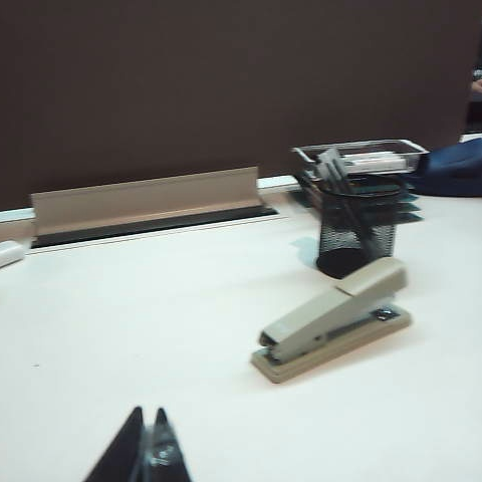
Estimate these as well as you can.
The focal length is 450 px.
- L/R of the stapler at column 335, row 318 w.r.t. gripper: right
- gripper advance to level with the stapler at column 335, row 318: 239 mm
